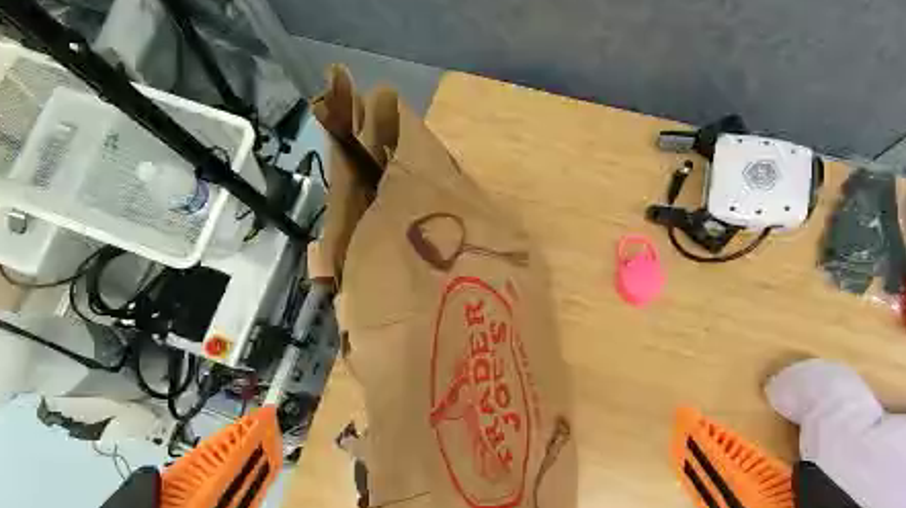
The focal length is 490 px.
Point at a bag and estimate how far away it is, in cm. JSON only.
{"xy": [458, 418], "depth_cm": 35.1}
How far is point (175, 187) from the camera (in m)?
0.680
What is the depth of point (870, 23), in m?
0.446
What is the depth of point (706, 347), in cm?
55.8
